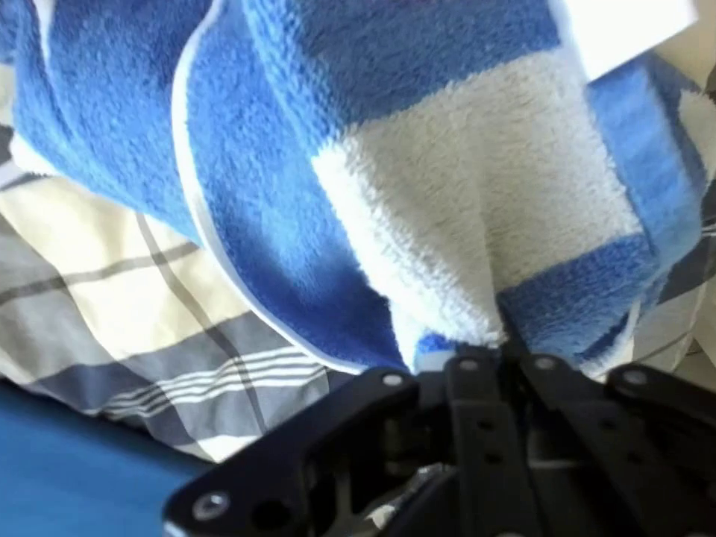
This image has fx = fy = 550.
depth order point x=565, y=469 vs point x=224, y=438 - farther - Point x=224, y=438.
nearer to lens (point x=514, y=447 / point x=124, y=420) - Point x=514, y=447.
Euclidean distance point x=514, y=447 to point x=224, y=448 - 50.9 centimeters.
